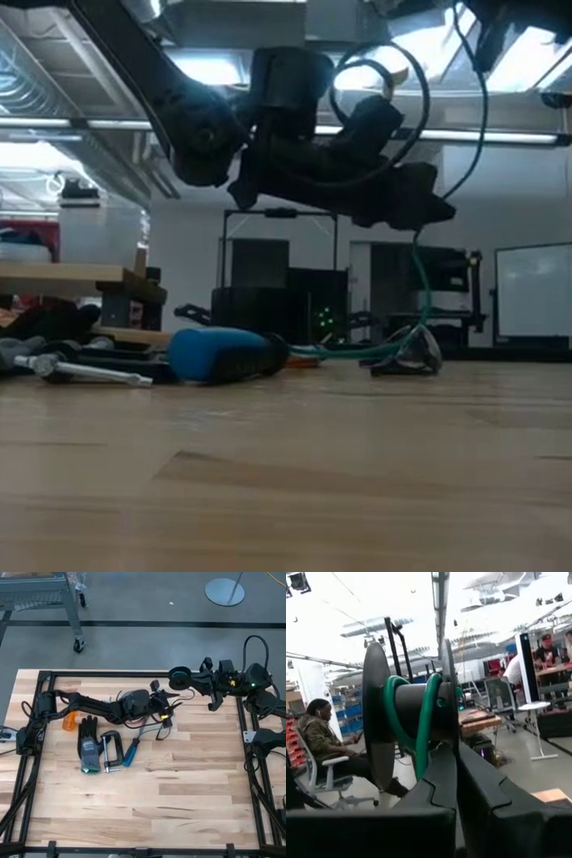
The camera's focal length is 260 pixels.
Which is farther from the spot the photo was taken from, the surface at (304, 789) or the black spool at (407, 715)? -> surface at (304, 789)
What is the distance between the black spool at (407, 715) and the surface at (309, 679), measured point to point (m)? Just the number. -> 5.69
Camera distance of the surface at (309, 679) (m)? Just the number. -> 5.21
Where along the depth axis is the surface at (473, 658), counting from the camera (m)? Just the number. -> 5.32
